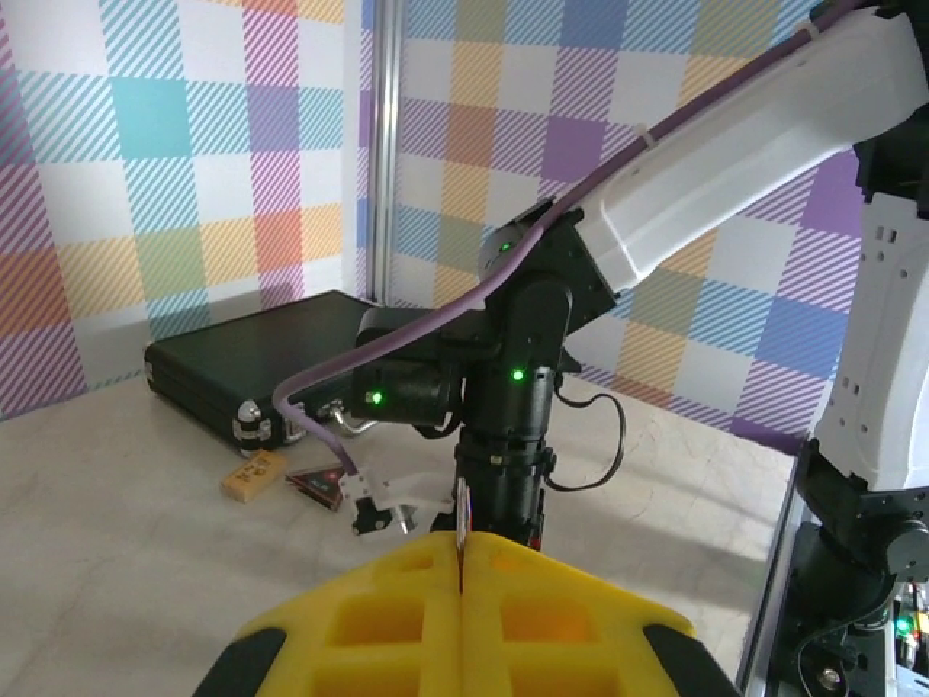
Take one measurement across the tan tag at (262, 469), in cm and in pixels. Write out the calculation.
Real size: about 6.5 cm
Edge pixels: (226, 494), (284, 455)
Size in pixels = sqrt((284 - 226)^2 + (494 - 455)^2) = 70 px
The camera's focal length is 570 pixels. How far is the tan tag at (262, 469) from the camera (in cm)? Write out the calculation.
Distance from the camera = focal length * real size / size in pixels = 570 * 6.5 / 70 = 52.9 cm
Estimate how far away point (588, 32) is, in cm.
74.8
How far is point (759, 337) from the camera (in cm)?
74.0
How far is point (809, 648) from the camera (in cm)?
42.5
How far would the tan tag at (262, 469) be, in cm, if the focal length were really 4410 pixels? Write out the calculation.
Distance from the camera = focal length * real size / size in pixels = 4410 * 6.5 / 70 = 409.5 cm
